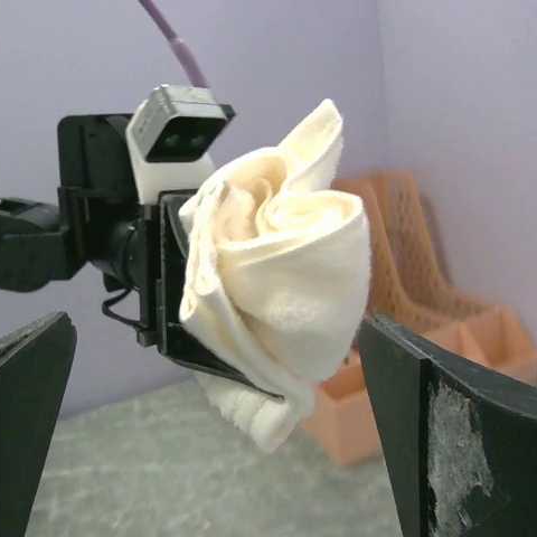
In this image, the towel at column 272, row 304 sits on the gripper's right.
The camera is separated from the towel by eight inches.
